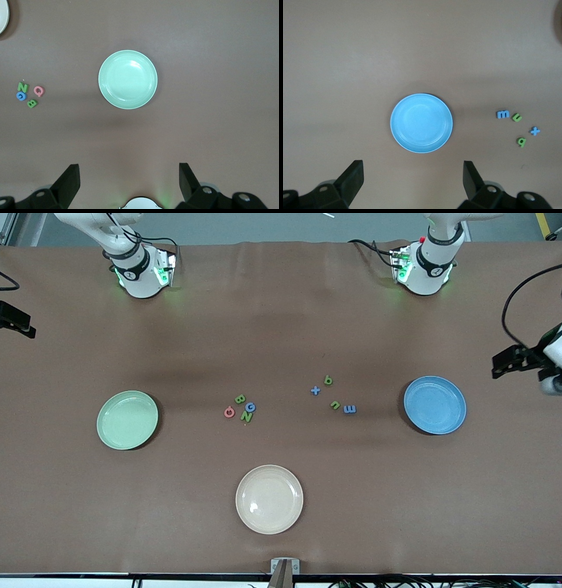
Q1. Please tell me the depth of point 75,136 as seen from the camera.
A1. 641 mm.

Q2. How far do you reckon point 77,22 is from the green plate seen at 127,79?
A2. 248 mm.

Q3. Find the depth of the green plate seen at 127,79.
A3. 587 mm.

Q4. Tell me the depth offset from point 77,22 to point 90,183.
A4. 135 mm.

